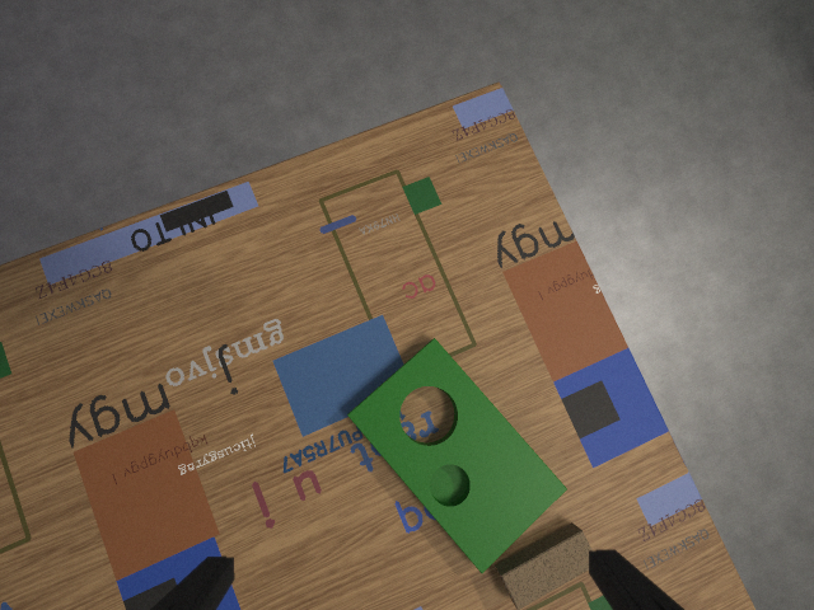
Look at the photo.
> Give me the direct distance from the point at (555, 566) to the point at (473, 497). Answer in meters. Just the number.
0.07
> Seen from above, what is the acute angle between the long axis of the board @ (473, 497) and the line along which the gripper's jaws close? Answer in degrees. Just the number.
50
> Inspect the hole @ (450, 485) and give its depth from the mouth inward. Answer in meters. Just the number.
0.01
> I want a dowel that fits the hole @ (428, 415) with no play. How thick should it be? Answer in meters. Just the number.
0.04
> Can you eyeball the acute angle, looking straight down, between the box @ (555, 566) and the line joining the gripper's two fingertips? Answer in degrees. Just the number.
25
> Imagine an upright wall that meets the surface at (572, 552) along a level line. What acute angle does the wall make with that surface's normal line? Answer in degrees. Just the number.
0
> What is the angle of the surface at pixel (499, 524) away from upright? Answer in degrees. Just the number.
90
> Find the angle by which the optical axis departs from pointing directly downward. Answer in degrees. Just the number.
9
